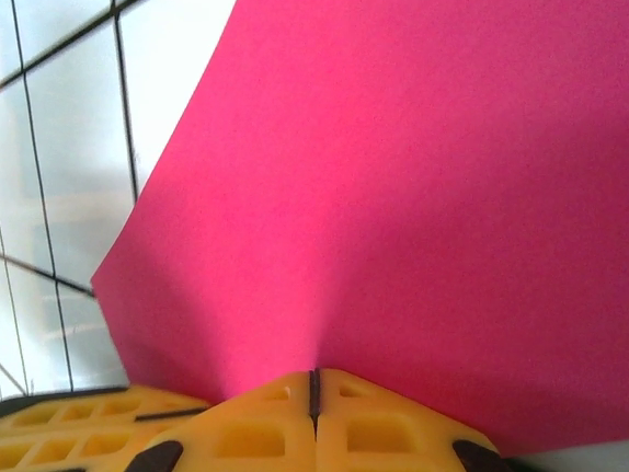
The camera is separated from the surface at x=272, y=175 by 9.6 cm.
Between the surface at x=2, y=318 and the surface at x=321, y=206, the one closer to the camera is the surface at x=321, y=206.
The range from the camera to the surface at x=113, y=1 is 13.2 cm.
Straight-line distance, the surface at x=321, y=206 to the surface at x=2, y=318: 33.3 cm.
